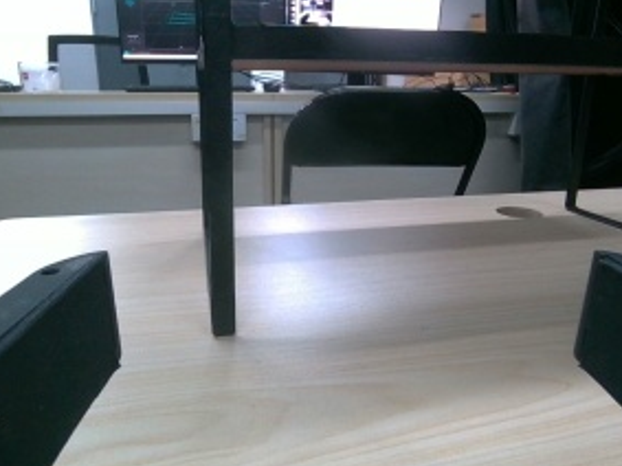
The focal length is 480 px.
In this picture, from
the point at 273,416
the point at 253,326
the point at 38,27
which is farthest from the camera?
the point at 38,27

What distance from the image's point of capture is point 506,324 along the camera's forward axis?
1.033 ft

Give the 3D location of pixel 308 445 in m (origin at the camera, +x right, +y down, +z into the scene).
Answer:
(-0.001, 0.093, 0.207)

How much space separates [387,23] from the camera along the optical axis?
73.77 inches

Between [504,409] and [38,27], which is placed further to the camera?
[38,27]

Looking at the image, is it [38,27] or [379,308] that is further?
[38,27]

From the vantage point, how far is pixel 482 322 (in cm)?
31.6

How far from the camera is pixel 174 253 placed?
0.43 m

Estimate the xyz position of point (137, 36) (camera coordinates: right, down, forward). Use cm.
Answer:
(-61.7, -69.8, 167.9)

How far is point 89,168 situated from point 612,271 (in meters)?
1.53

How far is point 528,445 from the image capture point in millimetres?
210

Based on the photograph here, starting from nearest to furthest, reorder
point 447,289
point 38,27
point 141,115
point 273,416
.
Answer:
point 273,416
point 447,289
point 141,115
point 38,27

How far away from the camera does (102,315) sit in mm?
92

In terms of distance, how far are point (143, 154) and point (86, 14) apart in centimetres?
222.4

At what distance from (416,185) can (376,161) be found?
0.66 metres

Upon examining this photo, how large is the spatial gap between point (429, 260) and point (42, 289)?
375 mm

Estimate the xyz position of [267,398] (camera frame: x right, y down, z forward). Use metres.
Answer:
(-0.022, 0.083, 0.237)

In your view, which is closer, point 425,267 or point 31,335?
point 31,335

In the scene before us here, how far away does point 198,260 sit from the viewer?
41.3 centimetres

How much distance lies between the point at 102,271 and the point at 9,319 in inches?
0.95

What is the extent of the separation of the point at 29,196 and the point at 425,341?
1437 mm

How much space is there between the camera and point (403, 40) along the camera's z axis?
27.5 cm

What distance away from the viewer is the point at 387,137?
105.7 centimetres
